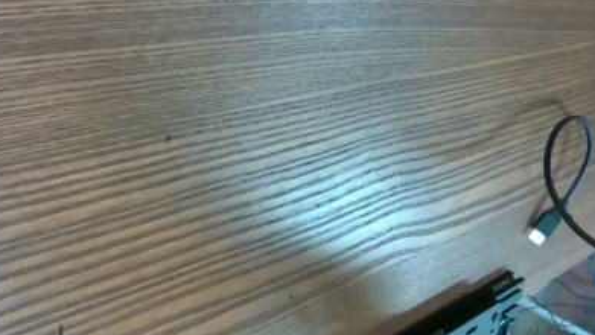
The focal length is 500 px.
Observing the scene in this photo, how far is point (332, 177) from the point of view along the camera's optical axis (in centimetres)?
31.6

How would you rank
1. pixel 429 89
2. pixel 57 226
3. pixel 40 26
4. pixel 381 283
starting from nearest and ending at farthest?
pixel 40 26
pixel 57 226
pixel 429 89
pixel 381 283

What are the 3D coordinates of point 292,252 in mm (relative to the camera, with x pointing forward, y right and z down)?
(319, -3, 55)

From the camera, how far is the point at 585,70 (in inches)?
17.48

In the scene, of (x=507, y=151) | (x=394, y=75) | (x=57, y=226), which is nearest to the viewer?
(x=57, y=226)

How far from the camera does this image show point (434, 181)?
0.376 m

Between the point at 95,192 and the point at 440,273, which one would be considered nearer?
the point at 95,192

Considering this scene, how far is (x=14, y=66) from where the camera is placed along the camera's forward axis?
202 millimetres

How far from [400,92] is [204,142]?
0.451 feet

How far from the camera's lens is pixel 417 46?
0.318 metres

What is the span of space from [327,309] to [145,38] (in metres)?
0.228

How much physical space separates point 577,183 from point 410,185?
0.858 ft

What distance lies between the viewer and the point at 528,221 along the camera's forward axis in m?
0.484

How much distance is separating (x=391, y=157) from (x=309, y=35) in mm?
111

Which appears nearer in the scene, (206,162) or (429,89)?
(206,162)

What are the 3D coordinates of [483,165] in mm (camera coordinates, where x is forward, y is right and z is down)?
(405, 155, -2)

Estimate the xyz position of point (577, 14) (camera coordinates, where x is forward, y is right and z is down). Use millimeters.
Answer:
(404, 233, -127)

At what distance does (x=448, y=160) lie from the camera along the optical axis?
1.235ft

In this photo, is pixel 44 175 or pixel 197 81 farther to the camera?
pixel 197 81

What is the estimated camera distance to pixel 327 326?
0.365 m

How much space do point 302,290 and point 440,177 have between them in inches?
5.46

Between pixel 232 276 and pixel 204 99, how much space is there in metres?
0.110

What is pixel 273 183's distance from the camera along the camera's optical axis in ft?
0.957
